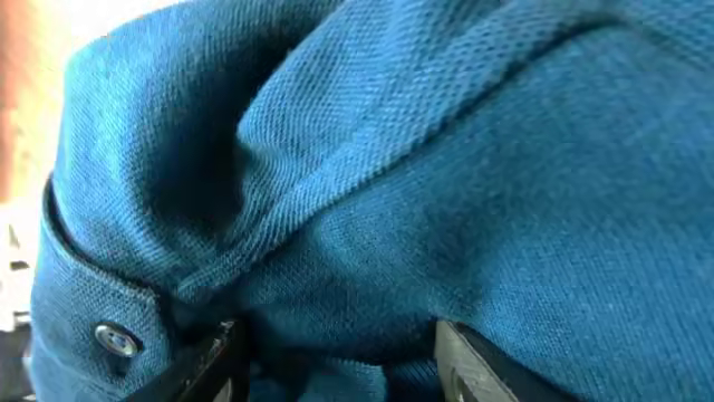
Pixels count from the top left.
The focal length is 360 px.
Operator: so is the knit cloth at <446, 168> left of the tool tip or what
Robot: No
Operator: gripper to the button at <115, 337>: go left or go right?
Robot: The button at <115, 337>? left.
